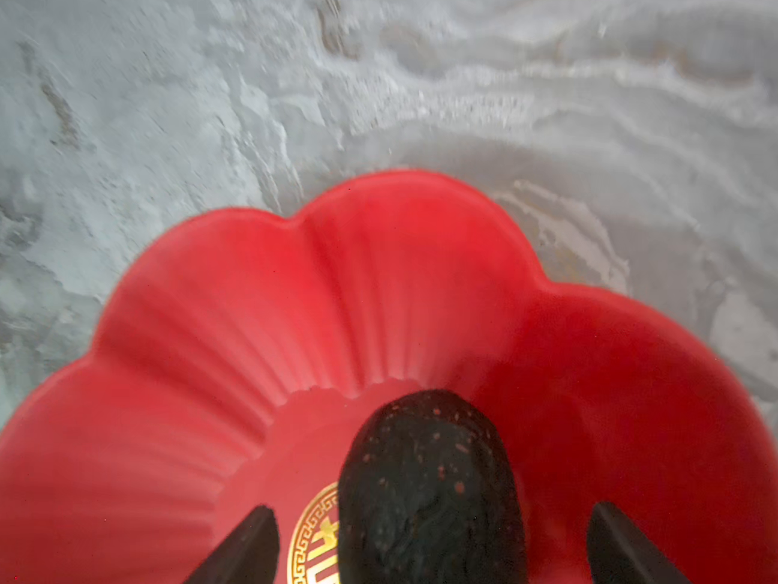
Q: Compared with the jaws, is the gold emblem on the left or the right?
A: left
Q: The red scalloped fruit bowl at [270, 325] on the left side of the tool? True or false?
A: true
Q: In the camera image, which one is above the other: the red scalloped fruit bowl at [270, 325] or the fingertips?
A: the red scalloped fruit bowl at [270, 325]
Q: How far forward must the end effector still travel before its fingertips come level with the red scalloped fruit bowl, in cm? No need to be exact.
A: 8 centimetres
